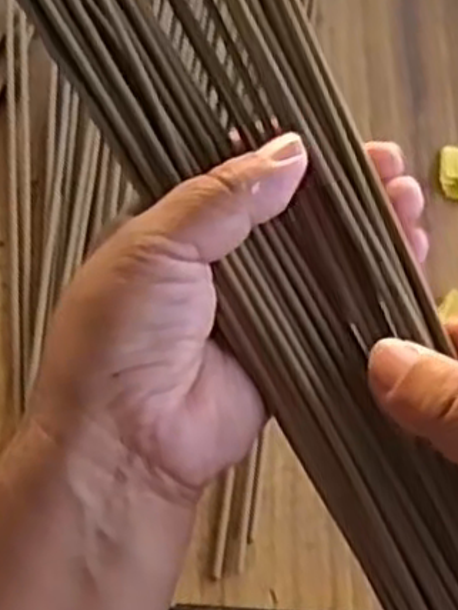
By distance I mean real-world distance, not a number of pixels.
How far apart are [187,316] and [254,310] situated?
0.03 metres

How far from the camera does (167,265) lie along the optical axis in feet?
0.85

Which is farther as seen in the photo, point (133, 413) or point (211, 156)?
point (211, 156)

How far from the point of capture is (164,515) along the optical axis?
0.26 m

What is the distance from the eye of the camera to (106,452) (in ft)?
0.83

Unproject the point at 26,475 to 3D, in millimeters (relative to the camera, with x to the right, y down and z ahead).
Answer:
(-55, 46, 253)

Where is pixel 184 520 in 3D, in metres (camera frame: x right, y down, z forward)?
(-0.013, 0.063, 0.272)

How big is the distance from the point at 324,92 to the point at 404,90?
222mm

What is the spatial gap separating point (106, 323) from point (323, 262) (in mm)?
68

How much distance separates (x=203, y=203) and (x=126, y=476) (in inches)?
3.04

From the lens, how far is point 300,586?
0.37m

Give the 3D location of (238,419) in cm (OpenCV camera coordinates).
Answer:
(0.3, 3.3, 26.9)

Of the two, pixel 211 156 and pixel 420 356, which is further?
pixel 211 156

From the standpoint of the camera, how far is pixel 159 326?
10.06 inches

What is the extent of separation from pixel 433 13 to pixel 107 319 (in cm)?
33.6

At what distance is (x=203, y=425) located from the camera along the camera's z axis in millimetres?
261

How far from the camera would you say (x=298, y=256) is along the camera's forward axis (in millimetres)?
283

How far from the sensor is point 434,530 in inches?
10.37

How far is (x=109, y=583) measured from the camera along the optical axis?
0.25 m

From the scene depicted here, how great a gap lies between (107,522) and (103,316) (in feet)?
0.18
